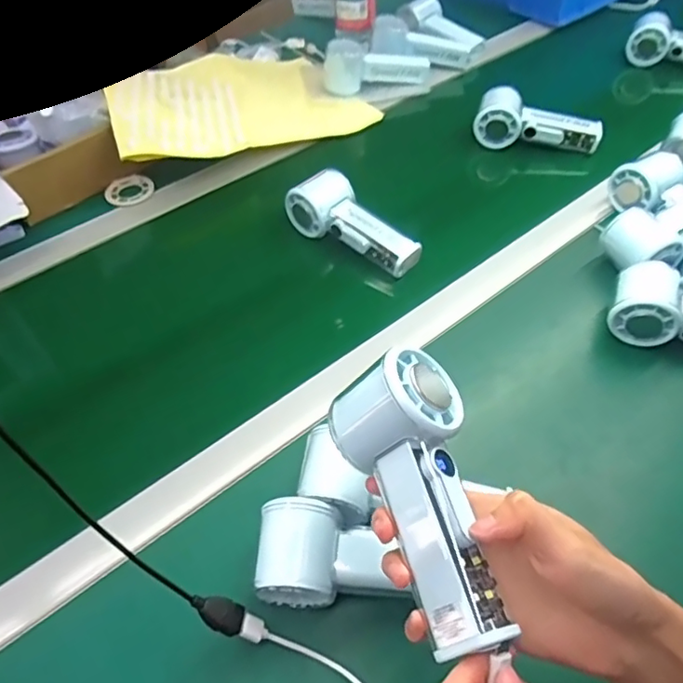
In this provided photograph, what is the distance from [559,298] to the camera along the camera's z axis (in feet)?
1.941

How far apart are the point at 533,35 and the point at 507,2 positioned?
7.8cm

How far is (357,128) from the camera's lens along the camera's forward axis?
77.1cm

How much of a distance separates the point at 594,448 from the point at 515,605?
22.0 centimetres

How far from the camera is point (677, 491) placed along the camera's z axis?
481 millimetres

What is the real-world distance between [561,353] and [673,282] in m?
0.113

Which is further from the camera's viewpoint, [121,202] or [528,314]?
[121,202]

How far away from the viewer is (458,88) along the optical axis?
0.908 metres

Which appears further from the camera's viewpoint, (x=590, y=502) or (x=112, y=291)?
(x=112, y=291)

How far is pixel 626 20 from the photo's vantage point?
3.475 ft

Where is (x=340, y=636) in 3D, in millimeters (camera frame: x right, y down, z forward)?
(-1, 194, 372)

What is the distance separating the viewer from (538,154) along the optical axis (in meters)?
0.751

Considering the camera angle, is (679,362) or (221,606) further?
(679,362)

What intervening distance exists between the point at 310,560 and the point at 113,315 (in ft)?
1.884

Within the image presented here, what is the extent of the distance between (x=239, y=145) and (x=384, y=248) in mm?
230

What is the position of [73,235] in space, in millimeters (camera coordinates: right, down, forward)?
(-311, -122, 654)

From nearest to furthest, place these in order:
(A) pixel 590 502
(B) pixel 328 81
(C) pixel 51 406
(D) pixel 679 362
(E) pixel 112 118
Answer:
(A) pixel 590 502
(D) pixel 679 362
(E) pixel 112 118
(C) pixel 51 406
(B) pixel 328 81

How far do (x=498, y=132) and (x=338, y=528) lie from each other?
571 mm

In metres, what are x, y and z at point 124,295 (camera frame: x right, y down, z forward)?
(-0.308, -0.065, 0.800)

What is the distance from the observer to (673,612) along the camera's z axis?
0.909 feet

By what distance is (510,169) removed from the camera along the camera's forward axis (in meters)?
0.777

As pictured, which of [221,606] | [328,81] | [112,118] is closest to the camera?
[221,606]

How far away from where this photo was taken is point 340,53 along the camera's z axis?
81.0 centimetres
